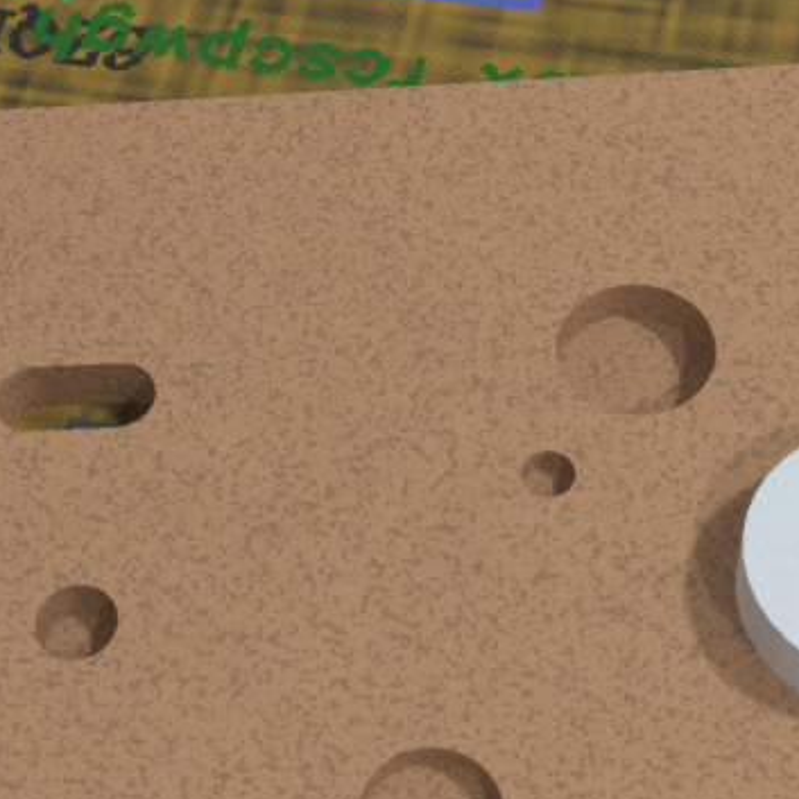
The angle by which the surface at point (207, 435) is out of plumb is 90°.
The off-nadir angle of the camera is 33°.
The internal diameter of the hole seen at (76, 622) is 1 centimetre.
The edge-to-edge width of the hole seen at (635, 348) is 2 centimetres.
